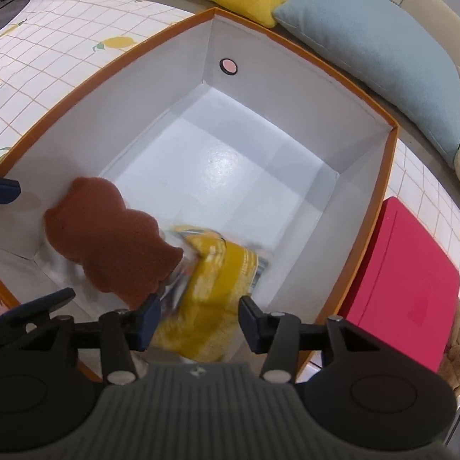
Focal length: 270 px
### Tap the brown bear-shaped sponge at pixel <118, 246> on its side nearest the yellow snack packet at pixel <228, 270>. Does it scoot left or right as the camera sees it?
Left

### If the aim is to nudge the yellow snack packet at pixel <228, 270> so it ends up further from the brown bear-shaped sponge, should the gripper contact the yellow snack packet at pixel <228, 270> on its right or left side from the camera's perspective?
Left

